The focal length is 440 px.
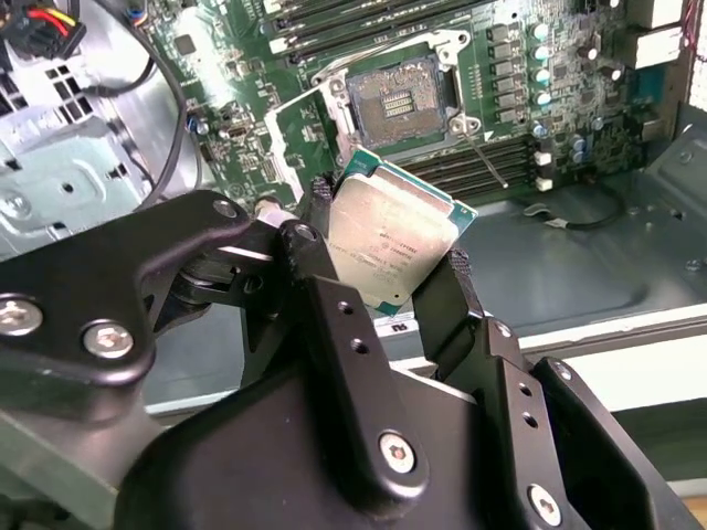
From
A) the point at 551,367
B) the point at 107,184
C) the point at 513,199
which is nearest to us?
the point at 551,367

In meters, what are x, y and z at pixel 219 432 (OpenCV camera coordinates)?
(-0.018, 0.023, 0.060)

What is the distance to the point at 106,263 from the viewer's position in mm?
73

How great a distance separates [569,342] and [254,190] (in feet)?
0.77

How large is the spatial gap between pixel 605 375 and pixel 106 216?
285mm

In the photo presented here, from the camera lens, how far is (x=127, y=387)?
60 millimetres

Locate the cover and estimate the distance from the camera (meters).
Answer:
(301, 145), 0.311 meters

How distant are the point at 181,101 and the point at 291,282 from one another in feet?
0.77

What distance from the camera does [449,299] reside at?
5.49 inches

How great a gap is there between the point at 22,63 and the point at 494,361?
0.30 meters

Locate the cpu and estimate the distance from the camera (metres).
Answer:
(392, 236), 0.145 metres

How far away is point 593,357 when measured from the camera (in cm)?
21.3

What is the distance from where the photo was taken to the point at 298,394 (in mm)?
72

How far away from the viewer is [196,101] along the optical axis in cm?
29.4

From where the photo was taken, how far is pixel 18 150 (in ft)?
0.77

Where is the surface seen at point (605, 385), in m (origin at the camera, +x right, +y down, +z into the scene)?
(0.131, 0.063, 0.223)

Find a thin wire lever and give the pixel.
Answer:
[493, 168]

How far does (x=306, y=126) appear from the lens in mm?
303

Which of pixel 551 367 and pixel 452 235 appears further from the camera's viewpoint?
pixel 452 235

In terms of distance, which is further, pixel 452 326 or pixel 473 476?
pixel 452 326
